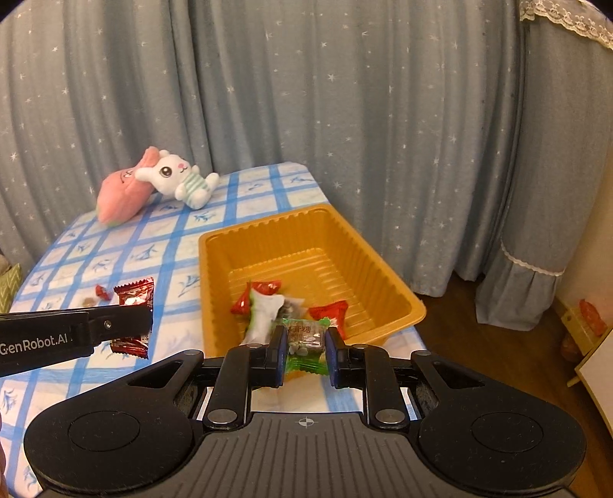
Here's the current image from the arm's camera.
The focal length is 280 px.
Operator: Find the depth of the point at column 518, row 92. In inches, please. No need to be exact. Don't use digits.
Robot: twenty-nine inches
Operator: Find the depth of the point at column 415, row 123. In inches, please. No need to be exact. Don't use digits.
Robot: thirty-five inches
Operator: Find the depth of the point at column 381, row 228. In inches, please. No need to be exact. Don't use digits.
Robot: forty-seven inches
Operator: Find the depth of the point at column 538, row 377. In inches, please. No need to be exact. Don't use digits.
Robot: thirty-five inches
Operator: Find the depth of the point at column 136, row 289. In inches, please. No need to be exact. Don't use digits.
Robot: seven inches
